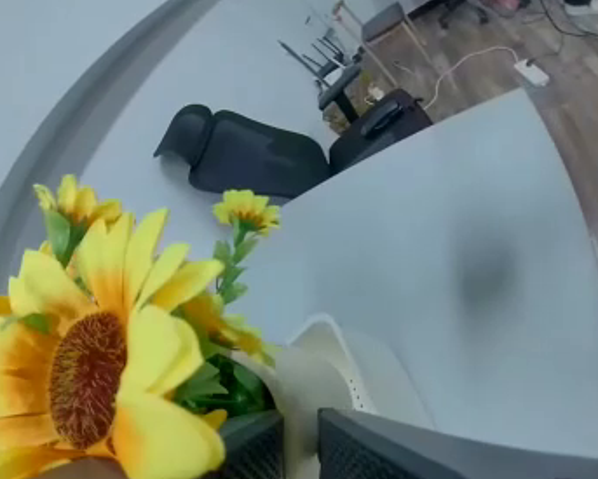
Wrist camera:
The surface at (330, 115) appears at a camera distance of 182.8 centimetres.
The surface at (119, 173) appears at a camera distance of 80.1 centimetres.
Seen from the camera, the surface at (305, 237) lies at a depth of 59.8 centimetres.
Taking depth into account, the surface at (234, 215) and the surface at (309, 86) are 201.7 centimetres apart.
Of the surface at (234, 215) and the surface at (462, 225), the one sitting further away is the surface at (462, 225).
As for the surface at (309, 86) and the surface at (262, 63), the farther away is the surface at (309, 86).
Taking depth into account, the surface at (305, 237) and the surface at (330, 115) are 152.5 centimetres apart.
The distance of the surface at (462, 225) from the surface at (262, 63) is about 167.2 centimetres.
